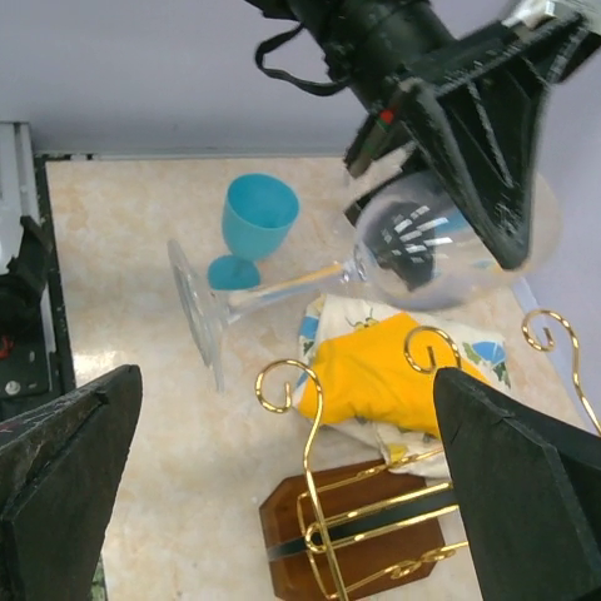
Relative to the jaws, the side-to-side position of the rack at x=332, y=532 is 2.5 cm to the right.
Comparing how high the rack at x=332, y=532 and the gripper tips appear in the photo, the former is lower.
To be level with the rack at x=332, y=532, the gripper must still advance 1.3 cm.
